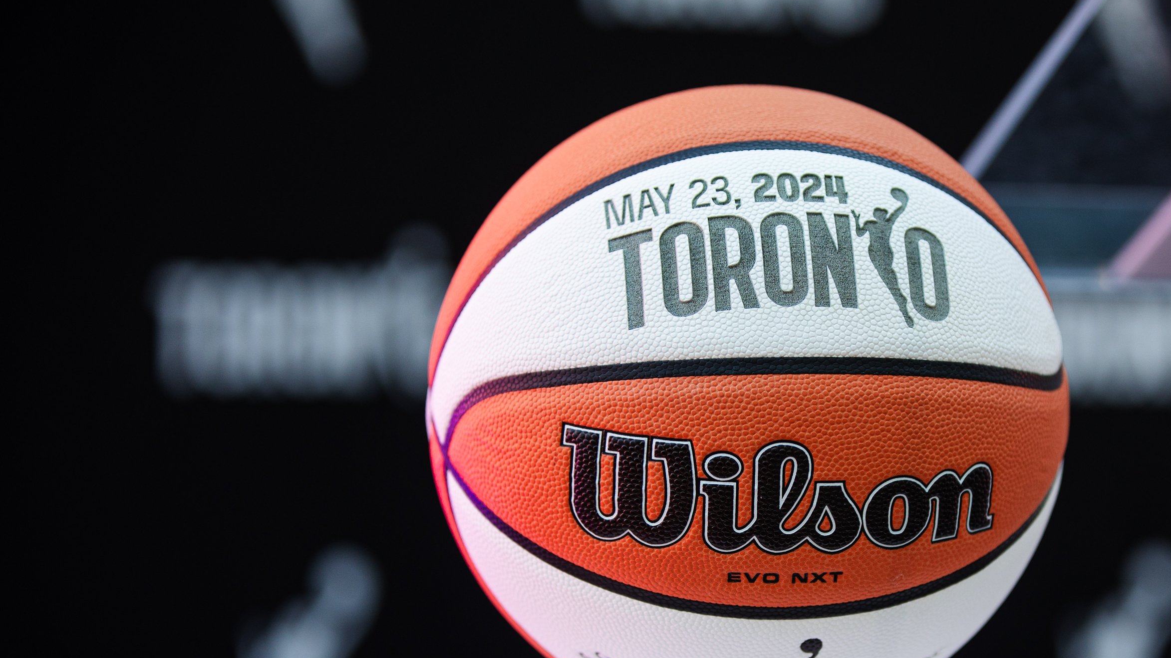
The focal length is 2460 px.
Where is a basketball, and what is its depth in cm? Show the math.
Pixel: (744, 405)
Endpoints: (547, 154), (947, 656)
Size in the image = sqrt((947 - 547)**2 + (656 - 154)**2) = 642 px
Actual size ~ 22.5 cm
Depth = focal length * actual size / size in the image = 2460 * 22.5 / 642 = 86.2 cm
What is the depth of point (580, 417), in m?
0.844
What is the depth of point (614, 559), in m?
0.852
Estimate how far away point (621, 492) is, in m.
0.842
